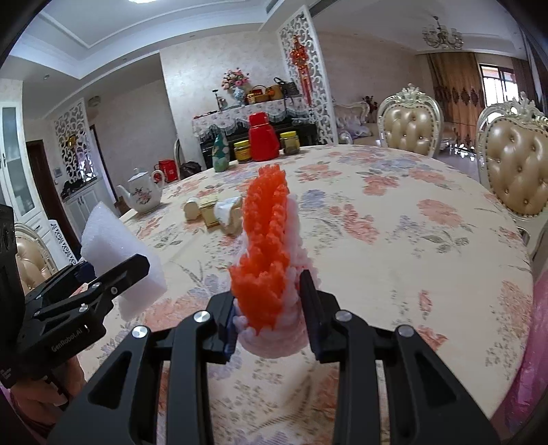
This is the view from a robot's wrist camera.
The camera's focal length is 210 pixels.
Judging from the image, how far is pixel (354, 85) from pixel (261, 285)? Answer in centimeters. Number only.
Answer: 417.7
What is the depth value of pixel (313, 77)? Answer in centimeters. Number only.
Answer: 216.9
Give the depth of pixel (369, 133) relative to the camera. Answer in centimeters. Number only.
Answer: 282.2
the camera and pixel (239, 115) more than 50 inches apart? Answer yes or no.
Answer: Yes.
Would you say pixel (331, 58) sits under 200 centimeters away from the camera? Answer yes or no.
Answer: No.
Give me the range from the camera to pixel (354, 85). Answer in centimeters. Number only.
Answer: 302.5
